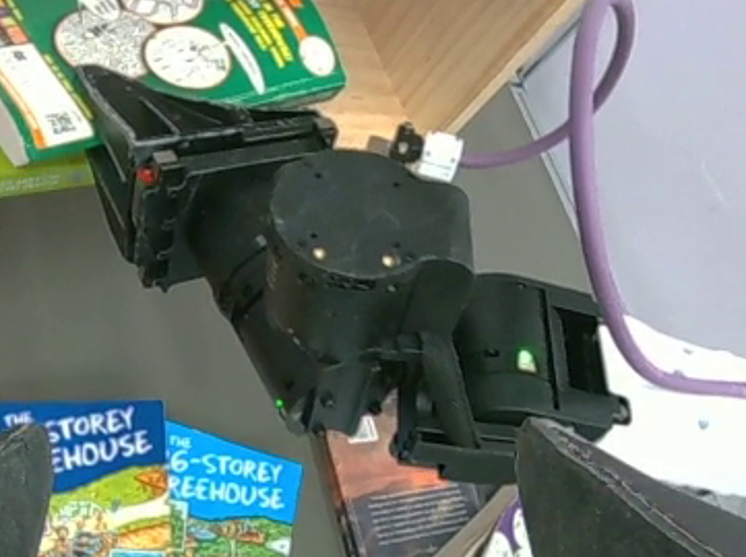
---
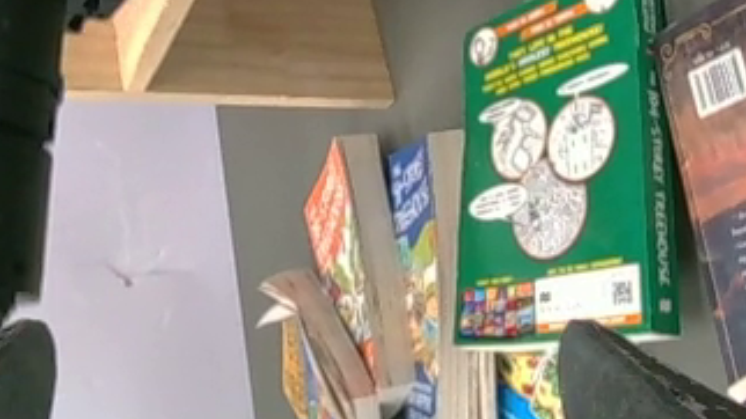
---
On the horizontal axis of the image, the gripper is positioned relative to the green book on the left.
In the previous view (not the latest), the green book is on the left.
